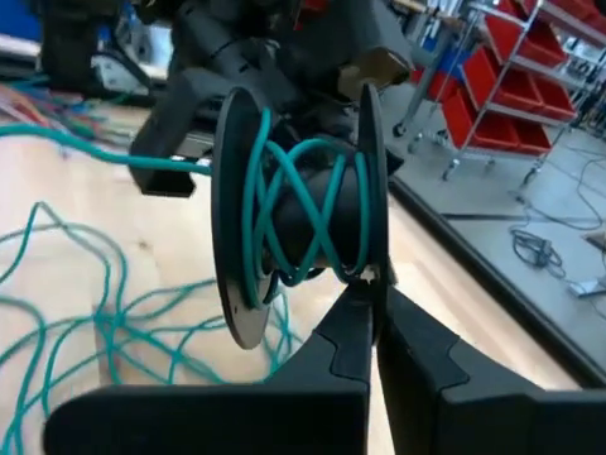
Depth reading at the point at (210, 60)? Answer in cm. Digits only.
23.7
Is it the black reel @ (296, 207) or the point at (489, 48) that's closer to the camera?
black reel @ (296, 207)
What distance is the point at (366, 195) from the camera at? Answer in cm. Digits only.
10.5
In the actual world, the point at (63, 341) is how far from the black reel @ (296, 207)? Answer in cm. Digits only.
19.9
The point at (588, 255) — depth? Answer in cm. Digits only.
261.6
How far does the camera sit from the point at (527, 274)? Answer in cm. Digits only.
213.4
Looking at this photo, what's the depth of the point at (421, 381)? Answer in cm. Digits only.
6.4
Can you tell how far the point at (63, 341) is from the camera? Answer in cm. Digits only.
24.3
